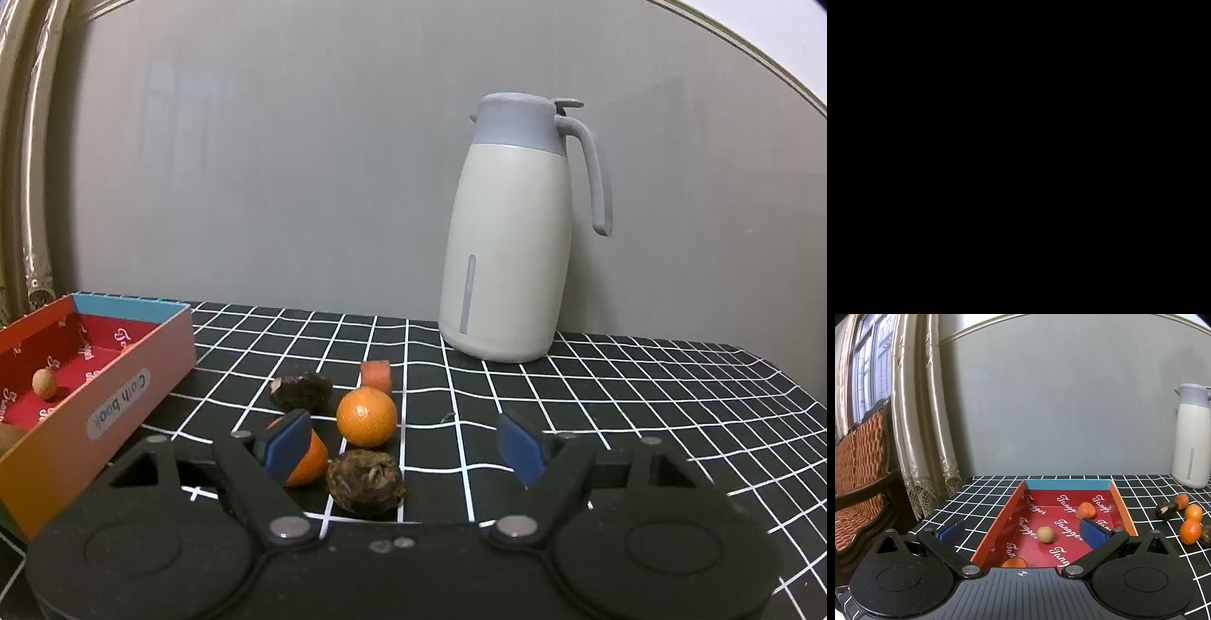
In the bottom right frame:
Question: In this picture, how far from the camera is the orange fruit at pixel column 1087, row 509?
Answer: Around 27.2 cm.

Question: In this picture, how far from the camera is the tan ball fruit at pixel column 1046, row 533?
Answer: Around 22.8 cm.

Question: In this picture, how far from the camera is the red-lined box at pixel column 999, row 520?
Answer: Around 21.9 cm.

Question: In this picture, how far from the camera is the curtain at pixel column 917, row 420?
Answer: Around 47.0 cm.

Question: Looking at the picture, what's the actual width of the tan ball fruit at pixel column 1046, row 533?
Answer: Approximately 2.6 cm.

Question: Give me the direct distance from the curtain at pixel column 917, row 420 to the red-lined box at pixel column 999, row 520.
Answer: ~46.4 cm

